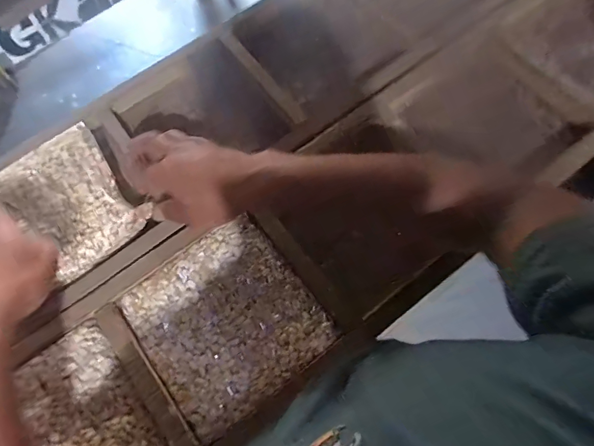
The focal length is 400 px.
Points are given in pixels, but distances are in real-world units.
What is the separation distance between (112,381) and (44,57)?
1.876 metres

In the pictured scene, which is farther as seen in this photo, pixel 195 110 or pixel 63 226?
pixel 195 110

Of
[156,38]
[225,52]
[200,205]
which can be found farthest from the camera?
[156,38]

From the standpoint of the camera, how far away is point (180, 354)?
41.0 centimetres

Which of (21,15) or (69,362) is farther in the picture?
(21,15)

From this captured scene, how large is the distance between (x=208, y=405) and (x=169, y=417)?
3.8 cm

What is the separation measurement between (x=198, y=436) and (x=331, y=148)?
0.390 m

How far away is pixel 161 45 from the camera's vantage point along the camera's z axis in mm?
2015

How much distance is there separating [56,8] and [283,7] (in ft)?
4.859

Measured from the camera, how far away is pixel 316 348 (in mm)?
411

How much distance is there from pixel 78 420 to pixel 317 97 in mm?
515

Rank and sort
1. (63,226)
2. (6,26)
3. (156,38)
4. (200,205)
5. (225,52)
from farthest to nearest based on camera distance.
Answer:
(156,38), (6,26), (225,52), (63,226), (200,205)

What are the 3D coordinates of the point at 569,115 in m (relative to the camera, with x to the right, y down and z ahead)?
(0.337, -0.135, 0.516)

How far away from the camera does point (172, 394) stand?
39.6cm

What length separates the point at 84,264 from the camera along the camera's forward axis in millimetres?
429

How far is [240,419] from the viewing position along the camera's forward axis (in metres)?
0.391

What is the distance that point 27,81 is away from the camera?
1771mm

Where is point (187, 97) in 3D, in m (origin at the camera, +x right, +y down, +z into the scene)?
(-0.150, -0.172, 0.529)

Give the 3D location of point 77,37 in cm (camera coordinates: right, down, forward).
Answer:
(-102.9, -86.9, 177.2)

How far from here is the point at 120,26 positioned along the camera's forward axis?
6.146ft

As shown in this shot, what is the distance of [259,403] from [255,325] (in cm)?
7.3

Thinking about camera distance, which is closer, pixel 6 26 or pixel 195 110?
pixel 195 110

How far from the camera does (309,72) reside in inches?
24.20
